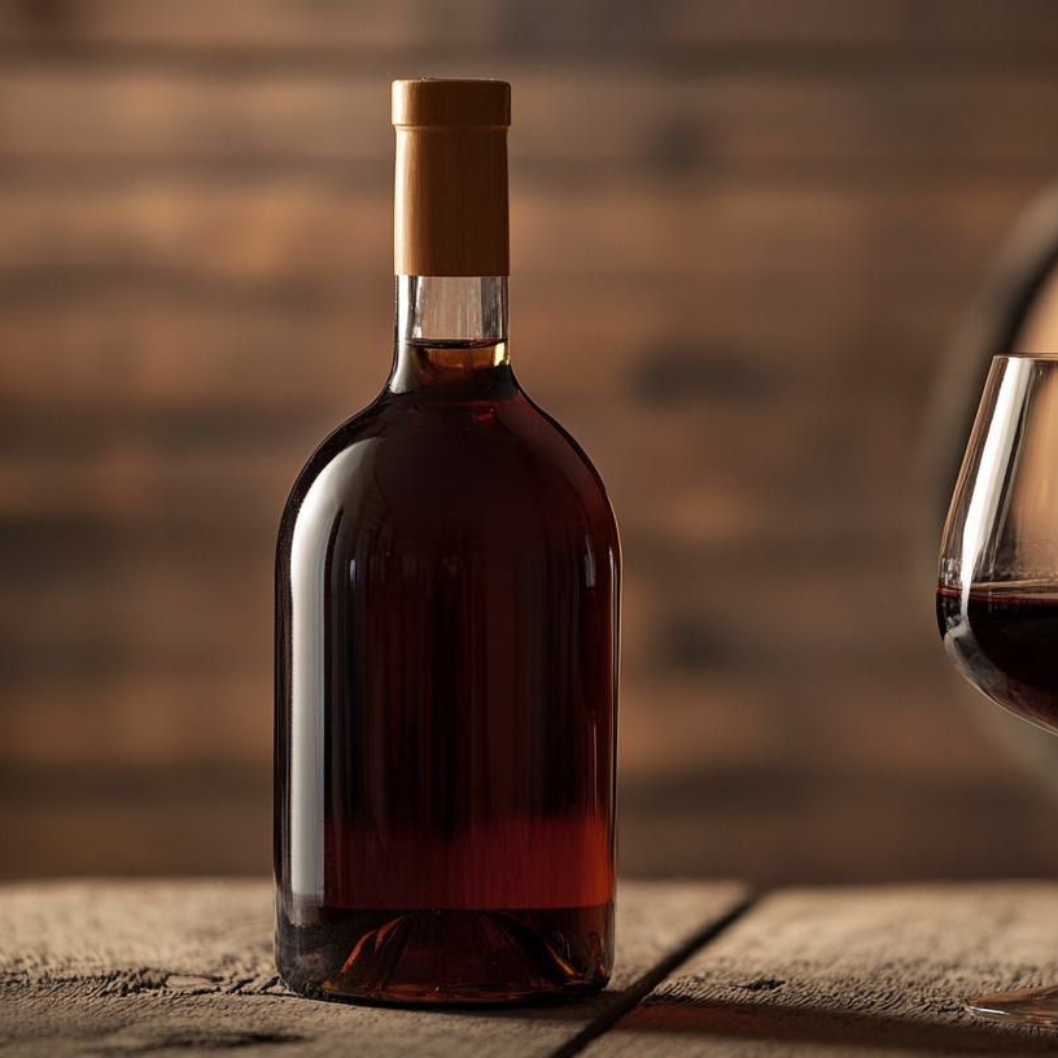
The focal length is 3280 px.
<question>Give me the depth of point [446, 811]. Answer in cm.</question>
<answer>101.2 cm</answer>
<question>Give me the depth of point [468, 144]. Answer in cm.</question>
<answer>102.4 cm</answer>
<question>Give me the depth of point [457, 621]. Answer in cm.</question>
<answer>101.7 cm</answer>
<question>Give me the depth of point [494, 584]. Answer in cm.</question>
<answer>102.2 cm</answer>
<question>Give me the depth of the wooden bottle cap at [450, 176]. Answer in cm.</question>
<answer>102.4 cm</answer>
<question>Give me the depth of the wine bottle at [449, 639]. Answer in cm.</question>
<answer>101.6 cm</answer>
